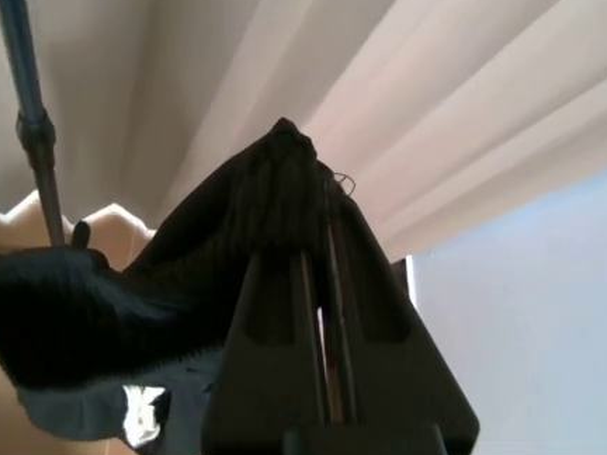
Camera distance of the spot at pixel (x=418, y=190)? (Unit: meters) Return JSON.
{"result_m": 1.113}
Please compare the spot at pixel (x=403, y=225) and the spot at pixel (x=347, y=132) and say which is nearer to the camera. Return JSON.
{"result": "spot at pixel (x=347, y=132)"}
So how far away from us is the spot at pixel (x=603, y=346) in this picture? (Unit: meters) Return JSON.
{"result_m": 0.925}
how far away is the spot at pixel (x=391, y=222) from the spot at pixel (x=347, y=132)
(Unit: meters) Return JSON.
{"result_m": 0.509}
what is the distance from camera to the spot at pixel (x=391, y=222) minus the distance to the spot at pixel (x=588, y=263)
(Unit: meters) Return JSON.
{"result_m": 0.325}
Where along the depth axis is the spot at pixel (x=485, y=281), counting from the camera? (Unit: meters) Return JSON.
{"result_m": 1.203}
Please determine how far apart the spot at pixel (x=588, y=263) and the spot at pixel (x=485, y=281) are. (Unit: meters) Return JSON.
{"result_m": 0.265}
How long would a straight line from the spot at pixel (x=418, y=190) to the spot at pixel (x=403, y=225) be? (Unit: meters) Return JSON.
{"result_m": 0.238}
